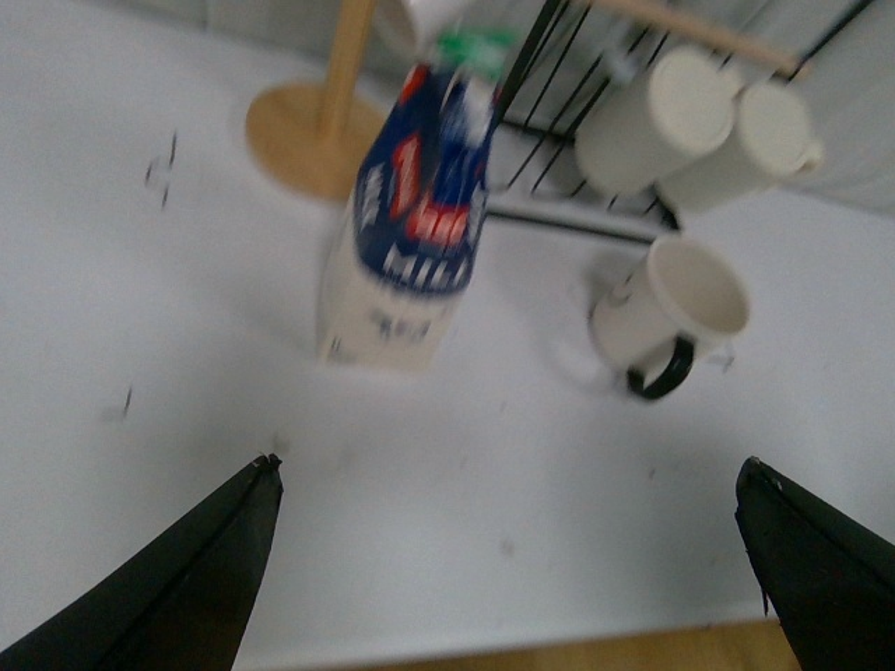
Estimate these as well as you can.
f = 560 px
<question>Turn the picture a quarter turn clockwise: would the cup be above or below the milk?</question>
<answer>below</answer>
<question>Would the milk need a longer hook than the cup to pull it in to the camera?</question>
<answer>no</answer>
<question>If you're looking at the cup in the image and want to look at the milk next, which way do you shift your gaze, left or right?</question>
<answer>left</answer>
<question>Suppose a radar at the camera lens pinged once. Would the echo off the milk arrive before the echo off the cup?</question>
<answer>yes</answer>
